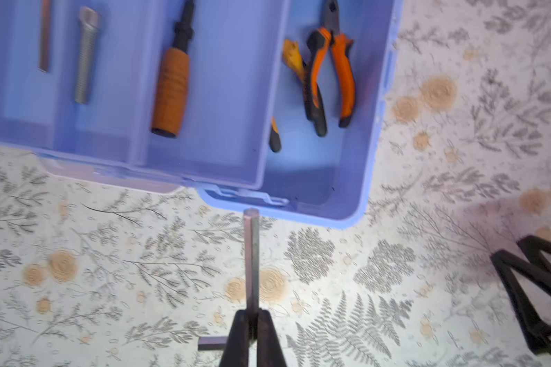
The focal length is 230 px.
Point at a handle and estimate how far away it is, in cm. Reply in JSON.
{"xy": [342, 45], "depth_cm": 24.8}
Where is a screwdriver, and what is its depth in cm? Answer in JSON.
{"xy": [174, 73], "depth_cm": 18.4}
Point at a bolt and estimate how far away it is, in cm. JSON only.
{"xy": [91, 19], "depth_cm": 16.0}
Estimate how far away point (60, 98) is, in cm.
16.3
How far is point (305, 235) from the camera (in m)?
0.280
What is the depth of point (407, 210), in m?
0.274
